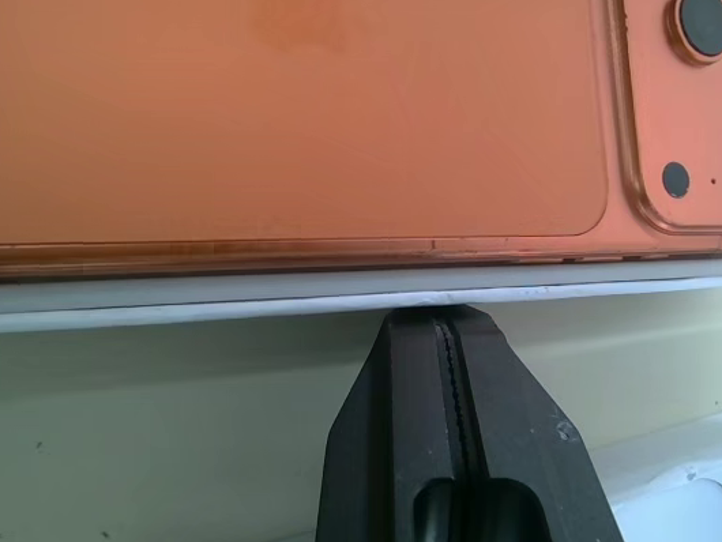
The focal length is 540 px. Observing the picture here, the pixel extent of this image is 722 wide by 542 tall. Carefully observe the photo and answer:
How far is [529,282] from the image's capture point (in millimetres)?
90

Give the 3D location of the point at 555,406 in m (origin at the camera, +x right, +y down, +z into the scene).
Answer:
(0.024, 0.017, 0.066)

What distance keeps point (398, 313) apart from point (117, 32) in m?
0.056

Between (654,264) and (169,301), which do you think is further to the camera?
(654,264)

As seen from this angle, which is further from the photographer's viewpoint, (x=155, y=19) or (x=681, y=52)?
(x=681, y=52)

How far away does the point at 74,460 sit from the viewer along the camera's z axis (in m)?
0.091

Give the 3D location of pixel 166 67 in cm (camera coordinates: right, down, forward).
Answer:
(-2.6, -2.7, 7.3)

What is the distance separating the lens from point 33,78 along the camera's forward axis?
68mm

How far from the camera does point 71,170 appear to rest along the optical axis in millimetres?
68

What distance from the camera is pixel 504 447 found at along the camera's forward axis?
0.195 feet

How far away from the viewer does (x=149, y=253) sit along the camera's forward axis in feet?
0.230

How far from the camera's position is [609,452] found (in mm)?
119

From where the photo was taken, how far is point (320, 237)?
76 mm

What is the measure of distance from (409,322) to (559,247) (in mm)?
29

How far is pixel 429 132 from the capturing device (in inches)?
3.29

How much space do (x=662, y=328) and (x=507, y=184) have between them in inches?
3.16

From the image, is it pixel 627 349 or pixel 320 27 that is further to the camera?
pixel 627 349

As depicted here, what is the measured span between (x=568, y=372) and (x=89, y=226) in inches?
4.15

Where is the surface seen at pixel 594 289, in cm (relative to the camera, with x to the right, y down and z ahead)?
(4.3, 0.3, 9.7)

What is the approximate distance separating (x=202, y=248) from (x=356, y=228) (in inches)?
0.84

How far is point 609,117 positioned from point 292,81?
0.058 m
